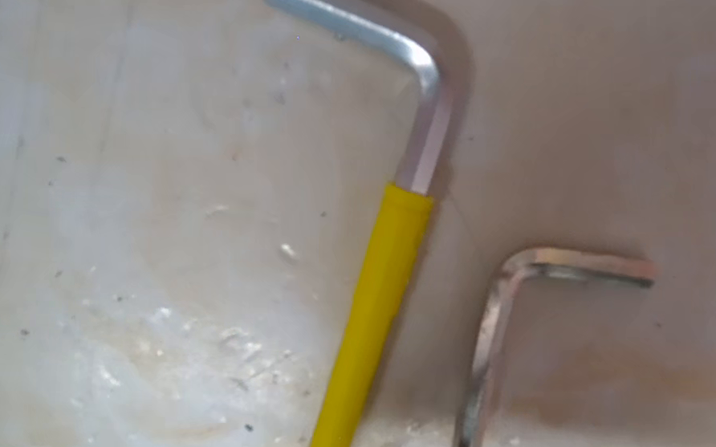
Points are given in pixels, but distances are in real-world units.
Q1. How far is the spot at pixel (315, 180) away from the spot at pixel (12, 143)? A rough figure will do.
A1. 57 millimeters

Q2. I want to know how far the spot at pixel (275, 226) is from the spot at pixel (585, 144). A rough figure will do.
A2. 62 millimeters

Q3. please estimate depth for the spot at pixel (85, 218)
A rough figure will do.
A3. 115 millimeters

Q4. I'd like the distance from the camera to the spot at pixel (315, 180). A rough figure will do.
A4. 108 millimeters

Q5. So how far away from us is the spot at pixel (275, 226) in this picture? A rough figure will do.
A5. 111 millimeters

